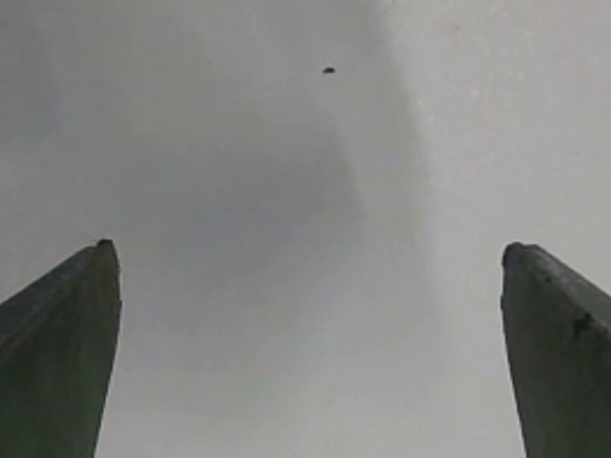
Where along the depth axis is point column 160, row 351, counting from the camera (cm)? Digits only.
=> 18.6
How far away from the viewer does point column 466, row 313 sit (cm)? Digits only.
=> 20.0
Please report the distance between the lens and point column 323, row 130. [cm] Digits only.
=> 18.0
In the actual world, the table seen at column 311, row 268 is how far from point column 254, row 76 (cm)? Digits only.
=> 4.1
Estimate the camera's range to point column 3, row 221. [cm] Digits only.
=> 17.1
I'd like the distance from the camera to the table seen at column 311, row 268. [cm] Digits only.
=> 18.9
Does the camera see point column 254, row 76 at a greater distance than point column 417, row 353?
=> No.
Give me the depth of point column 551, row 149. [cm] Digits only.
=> 19.3
